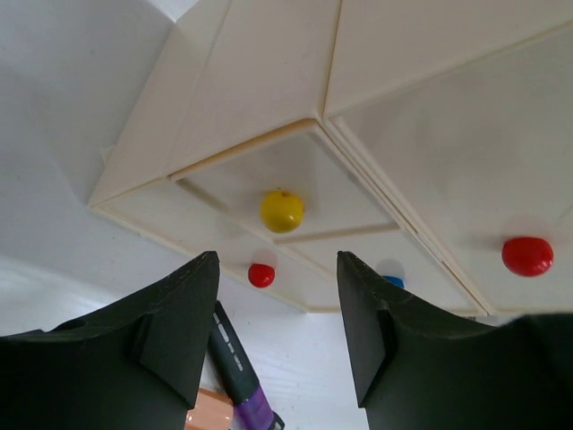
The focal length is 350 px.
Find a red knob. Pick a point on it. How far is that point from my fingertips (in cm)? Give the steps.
Where the fingertips would meet: at (275, 258), depth ≈ 14.9 cm
Red knob: at (528, 255), depth ≈ 14.7 cm
Forward = object depth − fingertip depth = 14.7 − 14.9 = -0.2 cm
Right of the fingertips ≈ 10.8 cm
Down from the fingertips ≈ -0.1 cm
Total distance = √(forward² + right² + down²) = √((-0.2)² + 10.8² + (-0.1)²) = 10.8 cm
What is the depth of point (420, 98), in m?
0.09
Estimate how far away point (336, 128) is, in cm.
10.7
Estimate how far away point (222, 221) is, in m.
0.18
